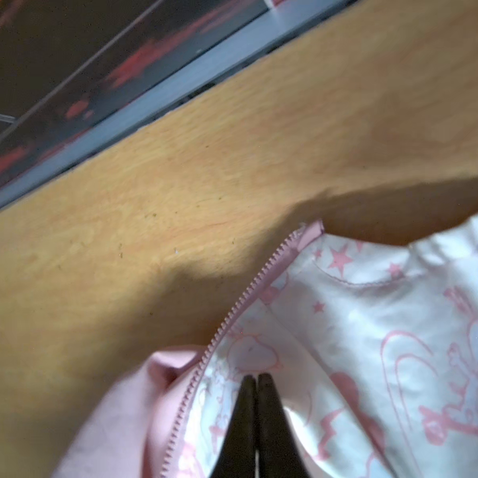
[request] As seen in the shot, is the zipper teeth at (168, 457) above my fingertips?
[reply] No.
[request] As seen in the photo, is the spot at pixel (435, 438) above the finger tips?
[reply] No.
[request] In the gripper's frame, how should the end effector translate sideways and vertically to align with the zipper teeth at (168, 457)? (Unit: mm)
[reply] Move 41mm to the left and 63mm down.
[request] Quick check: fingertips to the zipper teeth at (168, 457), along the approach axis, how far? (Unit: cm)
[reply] It's 1.1cm.
